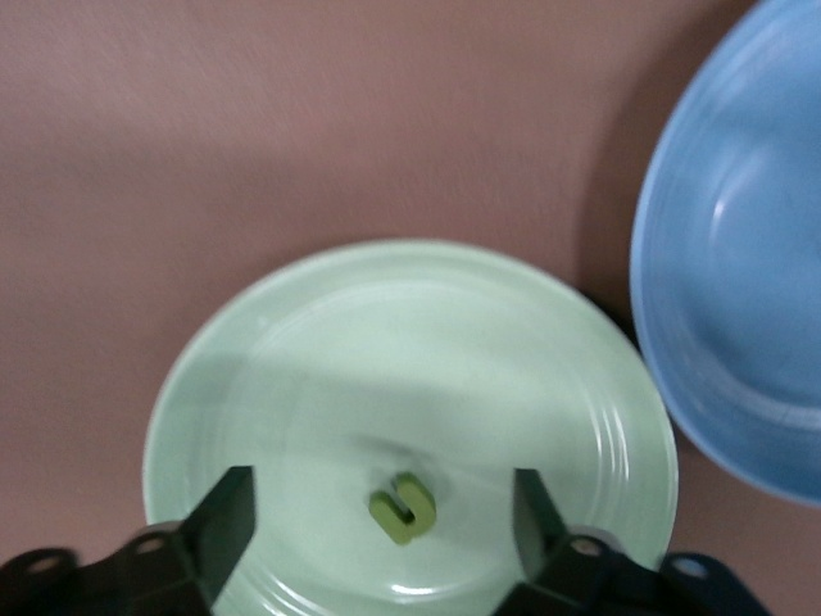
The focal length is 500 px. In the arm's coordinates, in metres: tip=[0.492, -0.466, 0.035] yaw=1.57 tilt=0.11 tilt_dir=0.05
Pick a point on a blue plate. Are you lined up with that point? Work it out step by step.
Blue plate: at (725, 259)
Going straight down, the gripper lands at: (388, 446)
Error right in the picture ≈ 0.128 m
Error up in the picture ≈ 0.074 m
Picture right, in the arm's axes = (cos(yaw), sin(yaw)) = (cos(1.57), sin(1.57)) = (0.001, 1.000)
Picture up, in the arm's axes = (-sin(yaw), cos(yaw)) = (-1.000, 0.001)
Move = error right * picture right + error up * picture up = 0.128 * (0.001, 1.000) + 0.074 * (-1.000, 0.001) = (-0.074, 0.128) m
Goal = tip + move = (0.492, -0.466) + (-0.074, 0.128) = (0.418, -0.338) m
Length of the move = sqrt((-0.074)^2 + 0.128^2) = 0.148 m
Lined up (within 0.02 m)? 0.148 >= 0.02, so no
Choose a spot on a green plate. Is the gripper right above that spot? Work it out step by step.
Green plate: at (440, 362)
Going straight down, the gripper lands at: (388, 446)
Error right in the picture ≈ 0.021 m
Error up in the picture ≈ 0.036 m
Picture right, in the arm's axes = (cos(yaw), sin(yaw)) = (cos(1.57), sin(1.57)) = (0.001, 1.000)
Picture up, in the arm's axes = (-sin(yaw), cos(yaw)) = (-1.000, 0.001)
Move = error right * picture right + error up * picture up = 0.021 * (0.001, 1.000) + 0.036 * (-1.000, 0.001) = (-0.036, 0.021) m
Goal = tip + move = (0.492, -0.466) + (-0.036, 0.021) = (0.456, -0.445) m
Length of the move = sqrt((-0.036)^2 + 0.021^2) = 0.042 m
Lined up (within 0.02 m)? 0.042 >= 0.02, so no
